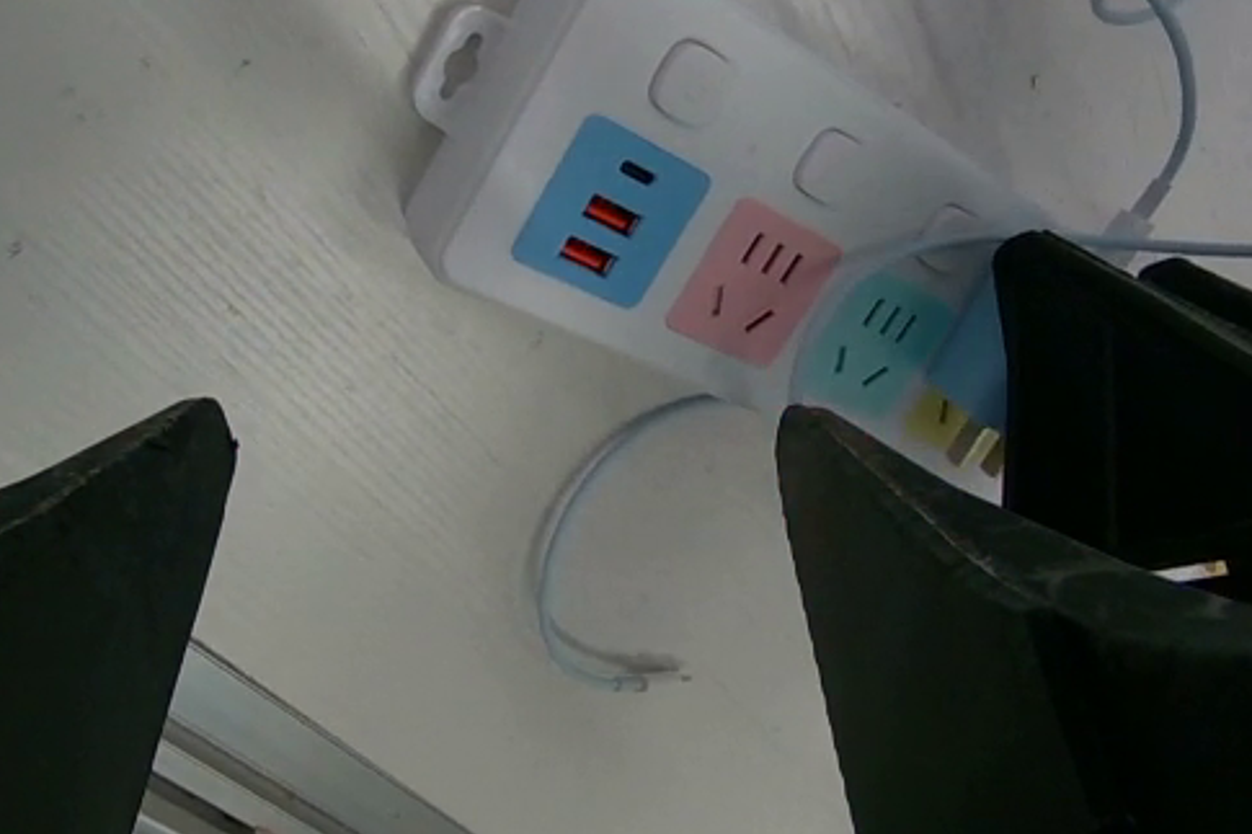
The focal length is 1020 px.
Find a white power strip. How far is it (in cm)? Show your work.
Pixel: (654, 174)
Opposite edges: (663, 370), (800, 47)
Size in pixels = sqrt((800 - 663)^2 + (370 - 47)^2) = 351 px
Actual size: about 7.6 cm
Distance = focal length * actual size / size in pixels = 1020 * 7.6 / 351 = 22.1 cm
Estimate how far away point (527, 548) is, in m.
0.284
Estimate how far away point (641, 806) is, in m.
0.352
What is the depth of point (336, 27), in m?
0.207
